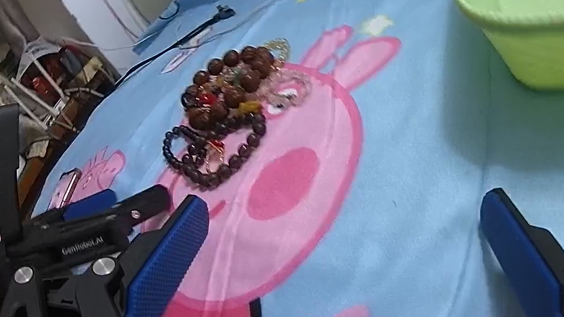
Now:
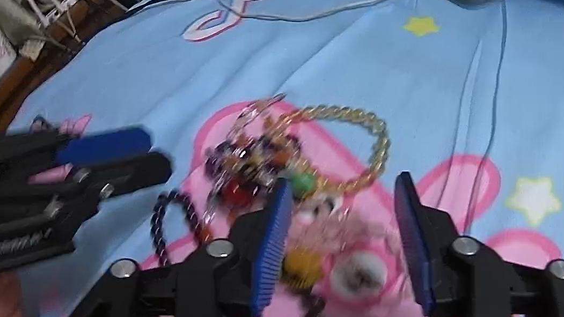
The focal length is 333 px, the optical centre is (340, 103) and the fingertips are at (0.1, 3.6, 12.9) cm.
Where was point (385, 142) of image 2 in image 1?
[286, 50]
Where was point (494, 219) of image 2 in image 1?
[350, 43]
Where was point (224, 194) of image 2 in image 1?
[203, 105]
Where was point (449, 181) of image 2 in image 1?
[323, 43]
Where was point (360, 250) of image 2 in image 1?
[282, 90]
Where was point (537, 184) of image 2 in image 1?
[375, 18]
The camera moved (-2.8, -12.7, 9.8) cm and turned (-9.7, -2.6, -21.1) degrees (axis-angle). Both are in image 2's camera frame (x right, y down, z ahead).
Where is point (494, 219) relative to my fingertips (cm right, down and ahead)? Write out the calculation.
In image 1: (350, 43)
Lens distortion: too large to triangulate
Estimated depth: about 13.1 cm
Right of the camera: about 6.9 cm
Down from the camera: about 5.2 cm
From the fingertips = (right, down, depth) - fingertips = (6.9, 5.2, 13.1) - (0.1, 3.6, 12.9) = (6.8, 1.6, 0.2) cm
Between the fingers? no
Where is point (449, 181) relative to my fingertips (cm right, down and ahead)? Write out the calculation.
In image 1: (323, 43)
Lens distortion: small
Corrected for the turn = (323, 43) rotated by (9.7, 2.6, 21.1) degrees = (372, -16)
Parallax in y = -16 - 181 = -197 px
Pixels from centre = -16 - 103 = -119 px
Depth = (focal length * move down - pixels from centre * move ahead) / parallax = (333 * (-12.7) - (-119) * 9.8) / (-197) = (-4229.1 - (-1166.2)) / (-197) = -3062.9 / (-197) = 15.5 cm
Right of the camera: about 5.4 cm
Down from the camera: about 3.8 cm
From the fingertips = (right, down, depth) - fingertips = (5.4, 3.8, 15.5) - (0.1, 3.6, 12.9) = (5.3, 0.2, 2.6) cm
Between the fingers? no
